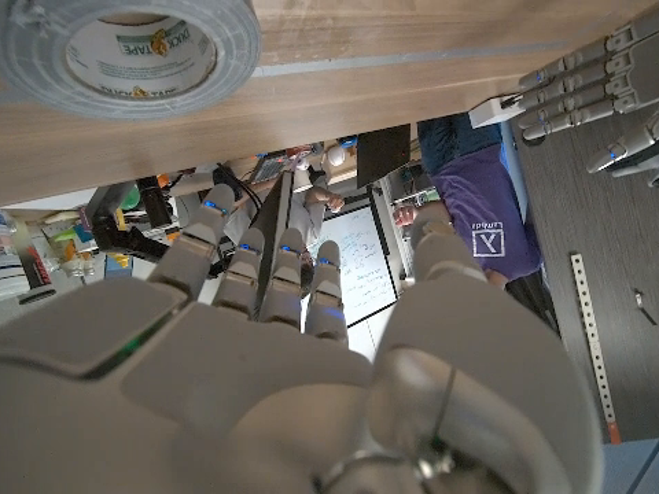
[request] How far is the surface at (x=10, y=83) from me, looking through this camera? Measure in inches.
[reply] 6.5 inches
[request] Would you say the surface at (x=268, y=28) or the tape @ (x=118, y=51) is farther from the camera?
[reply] The surface at (x=268, y=28)
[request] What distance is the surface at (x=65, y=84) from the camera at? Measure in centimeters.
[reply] 17.9 centimeters
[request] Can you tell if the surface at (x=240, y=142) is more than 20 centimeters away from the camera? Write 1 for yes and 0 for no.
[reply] 1
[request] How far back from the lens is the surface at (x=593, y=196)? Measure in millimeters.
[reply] 1012 millimeters
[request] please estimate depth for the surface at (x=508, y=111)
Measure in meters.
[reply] 0.787 meters
